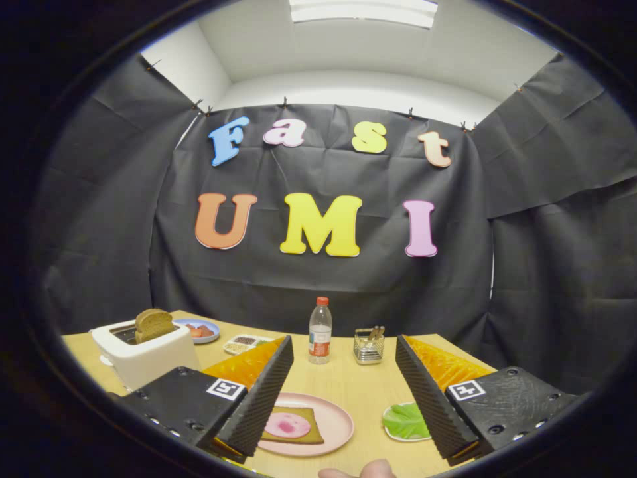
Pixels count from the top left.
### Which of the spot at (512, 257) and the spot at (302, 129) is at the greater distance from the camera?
When the spot at (512, 257) and the spot at (302, 129) are compared by camera distance, the farther is the spot at (302, 129).

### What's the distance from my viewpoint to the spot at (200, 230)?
The z-distance from the camera to the spot at (200, 230) is 0.961 meters.

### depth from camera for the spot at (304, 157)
The spot at (304, 157) sits 1.044 meters from the camera.

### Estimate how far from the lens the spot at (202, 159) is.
In camera coordinates, the spot at (202, 159) has a depth of 1.041 meters.

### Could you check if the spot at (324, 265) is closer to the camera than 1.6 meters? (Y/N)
Y.

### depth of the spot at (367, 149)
The range from the camera to the spot at (367, 149) is 1.049 meters.

